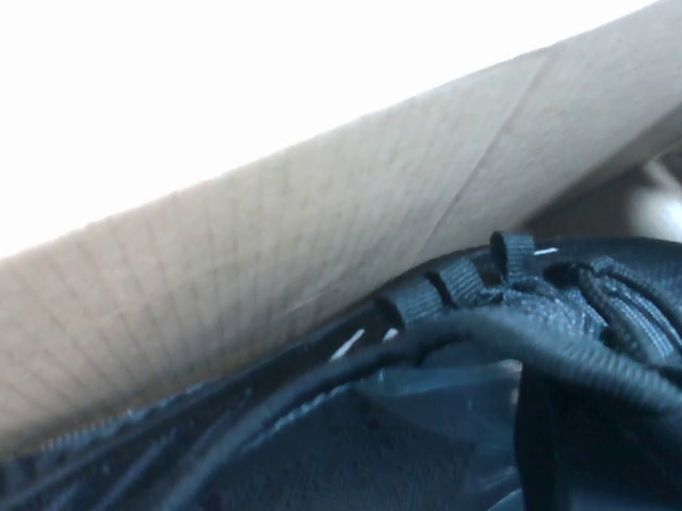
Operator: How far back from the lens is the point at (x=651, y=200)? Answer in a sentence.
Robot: It's about 0.234 m away.
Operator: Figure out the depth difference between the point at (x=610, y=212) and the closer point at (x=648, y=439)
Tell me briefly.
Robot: 0.149 m behind.
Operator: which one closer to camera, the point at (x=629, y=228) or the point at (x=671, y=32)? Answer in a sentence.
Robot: The point at (x=671, y=32) is the nearer one.
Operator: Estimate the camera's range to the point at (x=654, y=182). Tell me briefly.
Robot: Roughly 0.233 m from the viewpoint.
